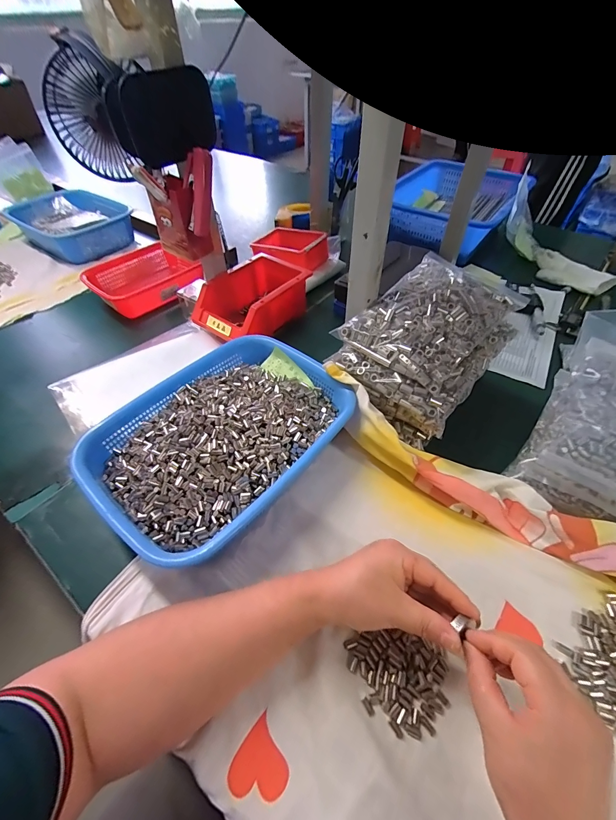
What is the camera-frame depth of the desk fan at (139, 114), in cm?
44.7
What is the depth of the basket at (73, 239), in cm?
83.5
